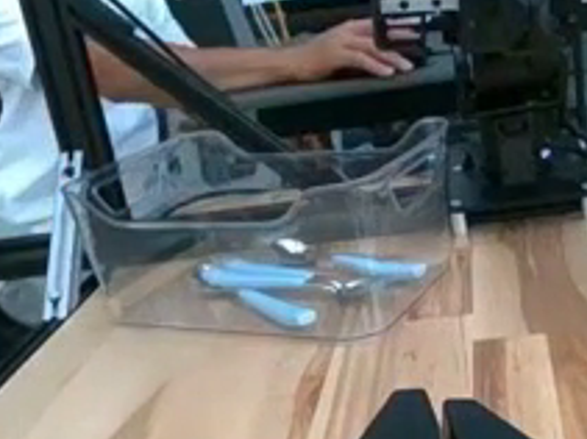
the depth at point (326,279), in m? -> approximately 0.660 m
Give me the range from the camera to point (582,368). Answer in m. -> approximately 0.481 m
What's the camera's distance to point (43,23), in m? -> approximately 0.756 m
